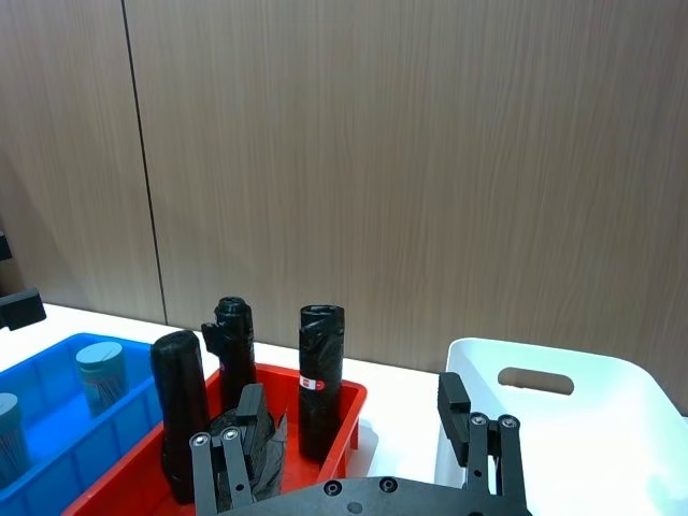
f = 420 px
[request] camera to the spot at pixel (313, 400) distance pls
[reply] ~42.8 centimeters.
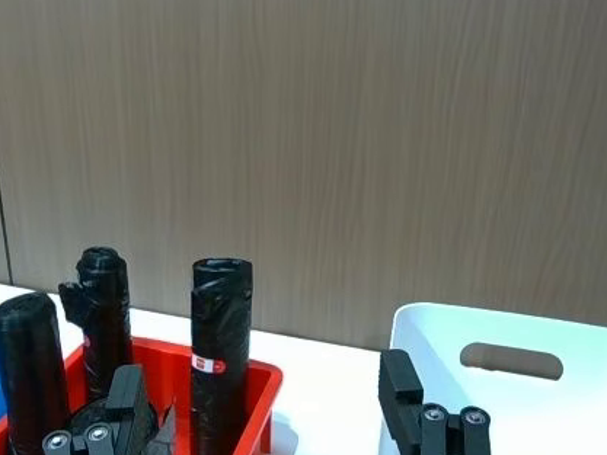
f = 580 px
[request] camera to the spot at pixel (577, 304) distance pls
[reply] ~57.1 centimeters.
